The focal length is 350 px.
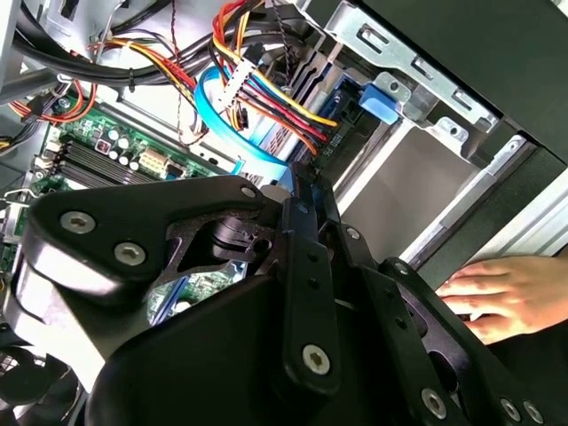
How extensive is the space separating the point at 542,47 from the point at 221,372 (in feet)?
0.50

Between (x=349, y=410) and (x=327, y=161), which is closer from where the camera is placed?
(x=349, y=410)

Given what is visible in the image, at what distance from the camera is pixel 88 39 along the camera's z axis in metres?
0.22

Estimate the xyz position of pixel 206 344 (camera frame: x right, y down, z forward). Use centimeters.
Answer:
(-1.4, 2.5, 6.6)

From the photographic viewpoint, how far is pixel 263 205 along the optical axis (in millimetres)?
114

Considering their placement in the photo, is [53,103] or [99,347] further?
[53,103]

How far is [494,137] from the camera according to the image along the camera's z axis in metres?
0.15

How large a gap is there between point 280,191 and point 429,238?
8.4 centimetres

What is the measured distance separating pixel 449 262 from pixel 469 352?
90 mm

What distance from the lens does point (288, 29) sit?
217 millimetres

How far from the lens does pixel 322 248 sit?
100 mm

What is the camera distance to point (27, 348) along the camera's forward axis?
1.075 ft

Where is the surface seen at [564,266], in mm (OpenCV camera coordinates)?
(303, 60, 373)

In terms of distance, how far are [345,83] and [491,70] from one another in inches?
2.24

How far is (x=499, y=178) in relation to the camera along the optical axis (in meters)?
0.16

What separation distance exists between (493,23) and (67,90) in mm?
276

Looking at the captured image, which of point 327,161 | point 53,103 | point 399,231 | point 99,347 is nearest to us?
point 99,347

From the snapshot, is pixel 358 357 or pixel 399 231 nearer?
pixel 358 357

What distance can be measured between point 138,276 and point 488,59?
0.14 metres

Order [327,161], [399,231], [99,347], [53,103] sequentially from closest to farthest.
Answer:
[99,347], [327,161], [399,231], [53,103]

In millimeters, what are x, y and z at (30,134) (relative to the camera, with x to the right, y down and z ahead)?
(-203, -62, 279)

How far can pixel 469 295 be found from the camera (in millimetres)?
384

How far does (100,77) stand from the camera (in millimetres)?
221
